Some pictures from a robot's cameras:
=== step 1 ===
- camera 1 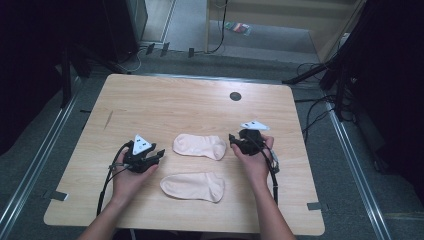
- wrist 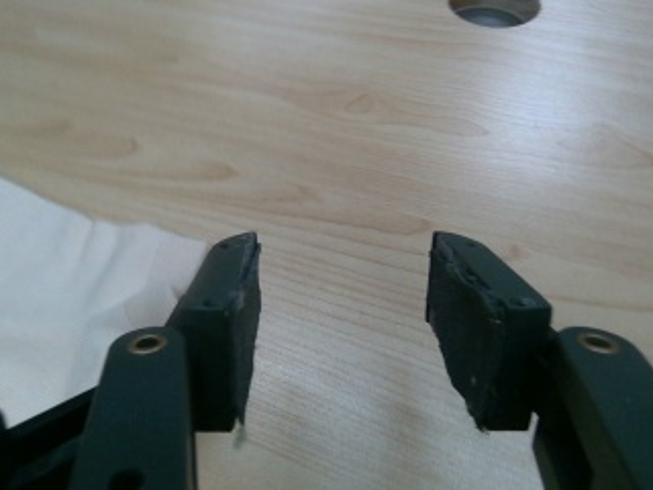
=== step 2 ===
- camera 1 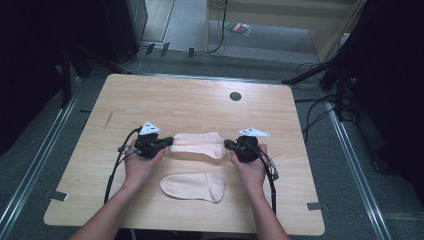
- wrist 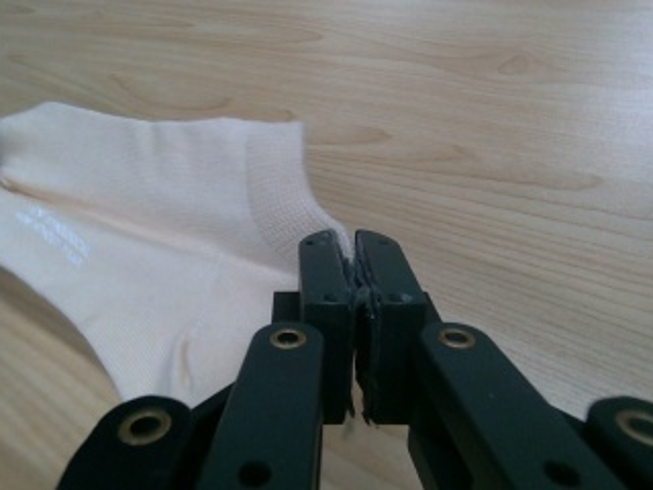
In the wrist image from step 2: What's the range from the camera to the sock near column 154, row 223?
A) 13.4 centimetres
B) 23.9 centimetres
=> A)
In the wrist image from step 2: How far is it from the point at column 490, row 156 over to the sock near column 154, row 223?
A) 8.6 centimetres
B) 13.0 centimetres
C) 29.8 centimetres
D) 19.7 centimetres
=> B)
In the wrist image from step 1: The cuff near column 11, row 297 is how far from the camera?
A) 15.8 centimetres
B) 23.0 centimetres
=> A)
